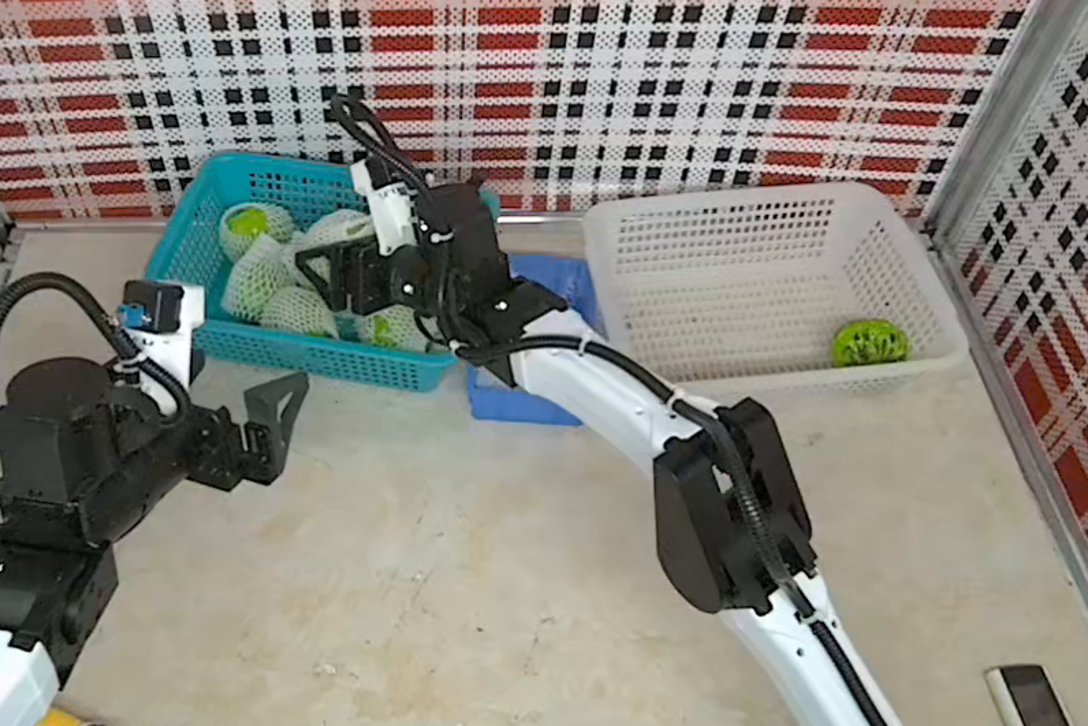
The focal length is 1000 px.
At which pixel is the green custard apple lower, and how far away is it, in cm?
(857, 342), 103.0 cm
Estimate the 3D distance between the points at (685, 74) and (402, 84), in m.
0.320
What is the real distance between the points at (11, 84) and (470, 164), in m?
0.537
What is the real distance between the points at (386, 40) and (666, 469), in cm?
62.4
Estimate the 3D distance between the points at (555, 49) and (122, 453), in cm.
68.7
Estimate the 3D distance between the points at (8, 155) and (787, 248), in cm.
92.6
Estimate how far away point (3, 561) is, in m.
0.552
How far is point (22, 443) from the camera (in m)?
0.547
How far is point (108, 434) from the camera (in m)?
0.590
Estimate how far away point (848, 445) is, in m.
1.024
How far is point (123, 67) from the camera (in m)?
1.108
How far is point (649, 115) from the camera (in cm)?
118.2
